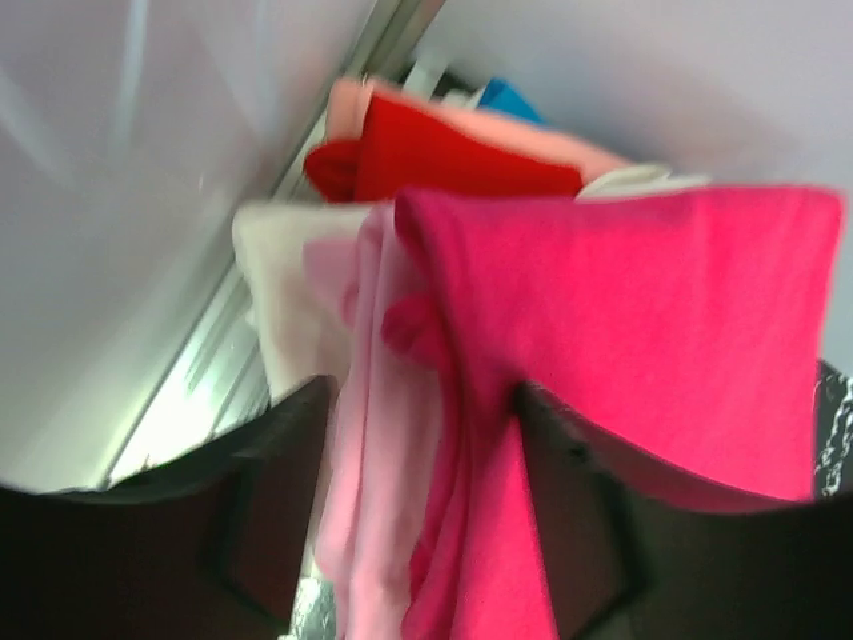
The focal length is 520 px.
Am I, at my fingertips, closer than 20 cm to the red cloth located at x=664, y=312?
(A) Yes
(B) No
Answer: (A) Yes
